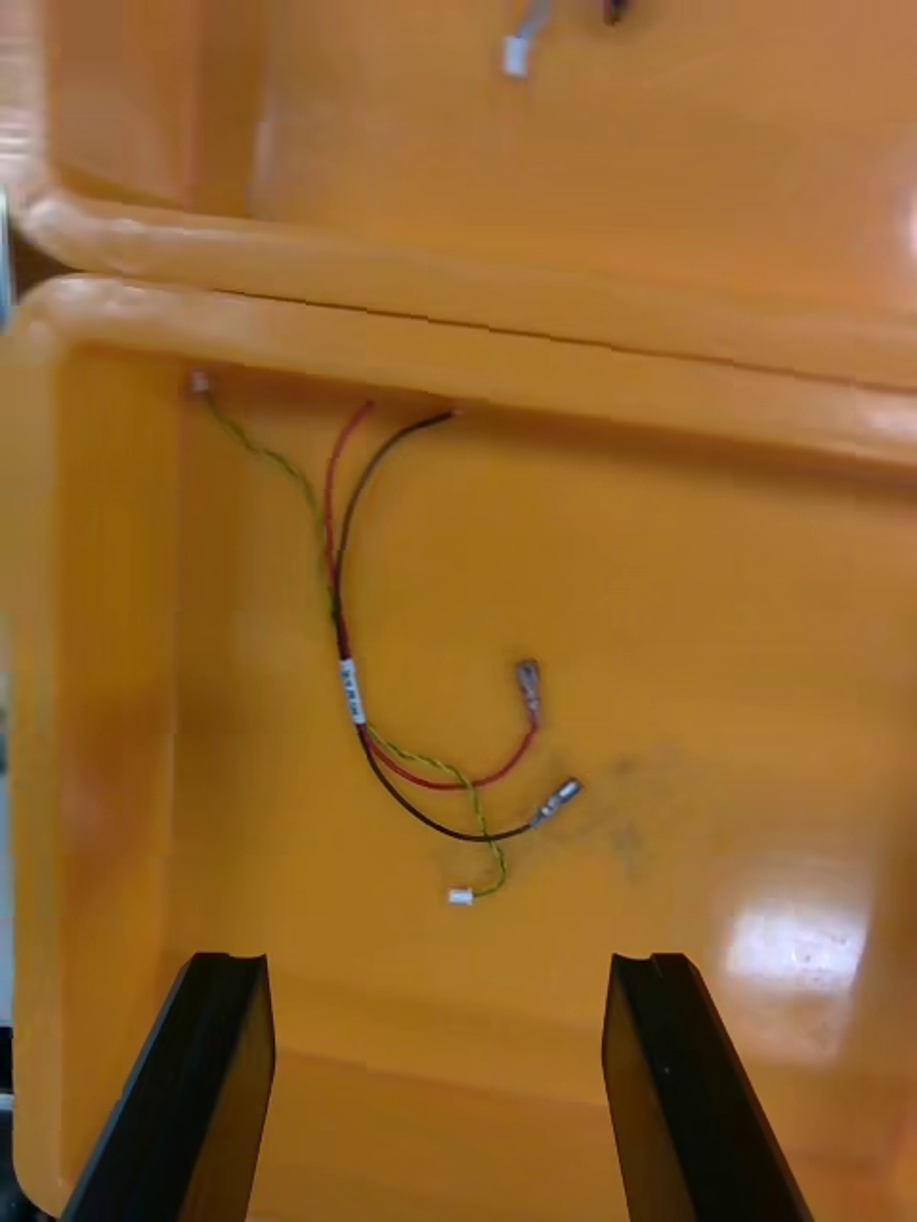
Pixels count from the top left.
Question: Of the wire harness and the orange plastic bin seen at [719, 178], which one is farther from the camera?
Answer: The wire harness

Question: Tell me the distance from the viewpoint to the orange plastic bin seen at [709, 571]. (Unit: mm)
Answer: ~240 millimeters

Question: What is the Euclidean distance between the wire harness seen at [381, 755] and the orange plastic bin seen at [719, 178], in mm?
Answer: ~207 millimeters

